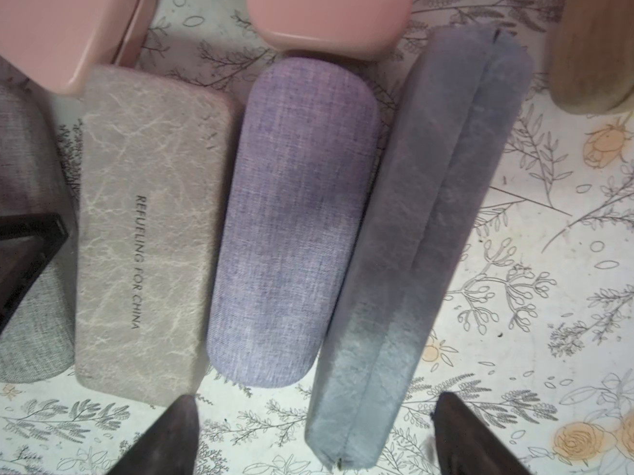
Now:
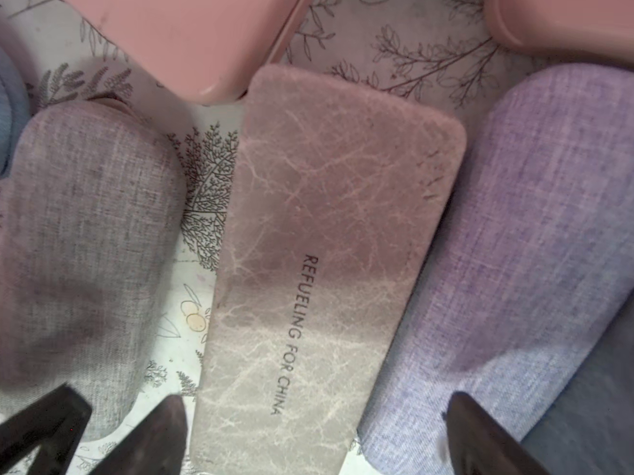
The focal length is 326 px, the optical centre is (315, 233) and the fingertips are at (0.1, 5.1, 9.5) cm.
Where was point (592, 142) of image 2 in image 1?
[298, 104]
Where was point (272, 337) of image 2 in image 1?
[123, 263]
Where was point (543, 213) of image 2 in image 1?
[277, 152]
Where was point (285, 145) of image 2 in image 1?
[111, 116]
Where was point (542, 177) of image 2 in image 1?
[272, 129]
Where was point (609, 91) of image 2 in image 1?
[306, 72]
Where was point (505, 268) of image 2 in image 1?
[262, 192]
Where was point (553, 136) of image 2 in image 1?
[274, 102]
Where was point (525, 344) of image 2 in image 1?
[299, 253]
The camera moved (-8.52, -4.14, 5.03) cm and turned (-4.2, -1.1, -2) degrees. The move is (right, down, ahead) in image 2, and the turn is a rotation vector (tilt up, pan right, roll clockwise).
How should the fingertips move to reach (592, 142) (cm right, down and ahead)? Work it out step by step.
Same point in image 1: (298, 104)
Lens distortion: small
Without the rotation = (298, 104) rotated by (4.2, 1.1, 2) degrees = (309, 75)
Disparity in x = 309 - 592 = -283 px
Pixels from centre = 309 - 315 = -6 px
Depth = (focal length * move right - pixels from centre * move ahead) / disparity = (326 * (-8.52) - (-6) * 5.03) / (-283) = (-2777.52 - (-30.18)) / (-283) = -2747.34 / (-283) = 9.7 cm
Right of the camera = (x - centre x) * depth / focal length = (592 - 315) * 9.7 / 326 = 8.2 cm
Down from the camera = (y - centre y) * depth / focal length = (142 - 233) * 9.7 / 326 = -2.7 cm
Offset = (right, down, depth) - fingertips = (8.2, -2.7, 9.7) - (0.1, 5.1, 9.5) = (8.1, -7.8, 0.2) cm
Between the fingers? no
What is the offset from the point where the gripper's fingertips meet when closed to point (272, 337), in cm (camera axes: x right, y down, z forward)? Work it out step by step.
Same point in image 1: (123, 263)
Lens distortion: small
Without the rotation = (123, 263) rotated by (4.2, 1.1, 2) degrees = (131, 232)
Disparity in x = 131 - 272 = -141 px
Pixels from centre = 131 - 315 = -184 px
Depth = (focal length * move right - pixels from centre * move ahead) / disparity = (326 * (-8.52) - (-184) * 5.03) / (-141) = (-2777.52 - (-925.52)) / (-141) = -1852 / (-141) = 13.1 cm
Right of the camera ≈ -1.7 cm
Down from the camera ≈ 3.9 cm
Offset = (right, down, depth) - fingertips = (-1.7, 3.9, 13.1) - (0.1, 5.1, 9.5) = (-1.8, -1.2, 3.6) cm
Between the fingers? no
